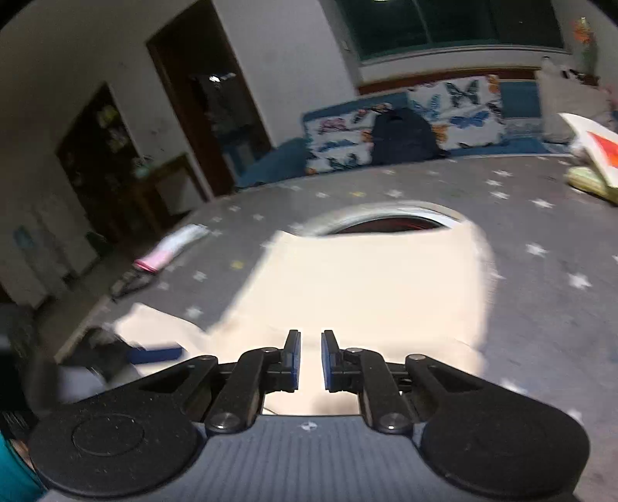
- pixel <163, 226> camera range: 285.5 cm
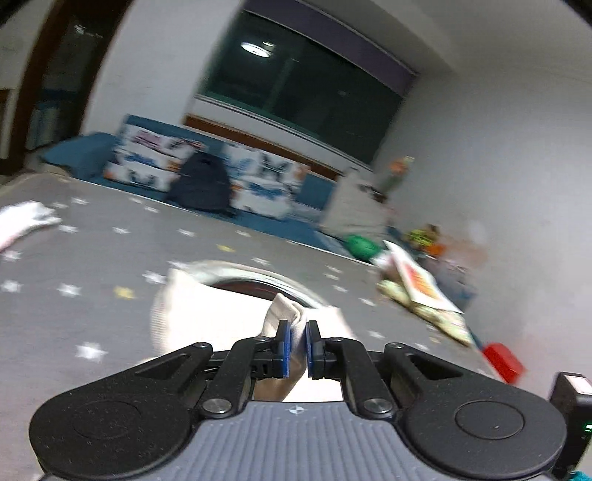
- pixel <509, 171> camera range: 151.5 cm
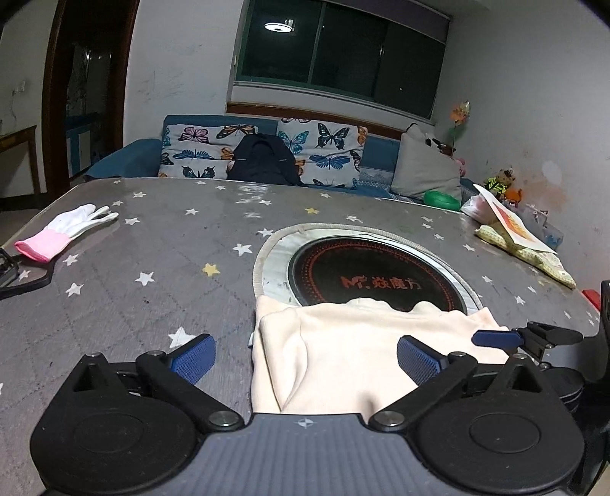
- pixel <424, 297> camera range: 34.2 cm
